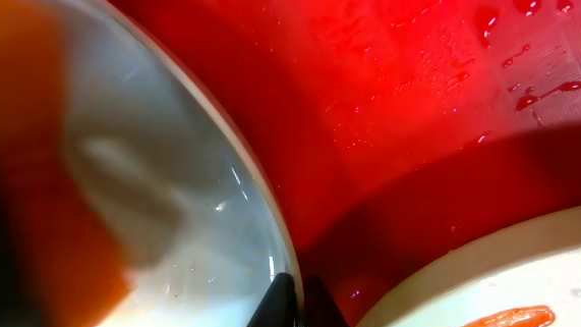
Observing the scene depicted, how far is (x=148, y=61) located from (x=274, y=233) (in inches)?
2.12

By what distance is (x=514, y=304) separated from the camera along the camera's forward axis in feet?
0.302

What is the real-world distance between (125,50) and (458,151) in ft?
0.260

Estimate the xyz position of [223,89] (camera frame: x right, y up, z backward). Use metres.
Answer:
(-0.016, 0.018, -0.078)

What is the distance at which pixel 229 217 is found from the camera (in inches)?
3.68

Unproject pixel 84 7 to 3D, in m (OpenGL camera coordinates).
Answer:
(-0.044, 0.034, -0.072)

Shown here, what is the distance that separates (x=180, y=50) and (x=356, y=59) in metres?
0.040

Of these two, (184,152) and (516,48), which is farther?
(184,152)

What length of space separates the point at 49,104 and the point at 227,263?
0.210 feet

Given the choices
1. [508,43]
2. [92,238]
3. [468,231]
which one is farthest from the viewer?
[92,238]

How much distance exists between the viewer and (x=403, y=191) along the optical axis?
8.3cm

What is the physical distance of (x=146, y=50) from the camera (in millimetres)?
74

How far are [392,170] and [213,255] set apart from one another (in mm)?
59

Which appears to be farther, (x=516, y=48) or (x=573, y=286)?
(x=573, y=286)

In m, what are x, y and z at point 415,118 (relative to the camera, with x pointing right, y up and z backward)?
(0.028, 0.010, -0.074)

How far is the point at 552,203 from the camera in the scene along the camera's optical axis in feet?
0.254

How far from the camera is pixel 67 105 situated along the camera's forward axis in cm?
8.4

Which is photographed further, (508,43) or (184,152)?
(184,152)

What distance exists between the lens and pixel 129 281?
0.366 ft

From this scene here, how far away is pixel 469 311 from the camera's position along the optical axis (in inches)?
3.72

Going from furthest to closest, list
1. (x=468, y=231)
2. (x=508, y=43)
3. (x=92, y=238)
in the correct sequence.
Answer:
1. (x=92, y=238)
2. (x=468, y=231)
3. (x=508, y=43)

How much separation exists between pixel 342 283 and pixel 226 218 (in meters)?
0.041

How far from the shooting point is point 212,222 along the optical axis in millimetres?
95
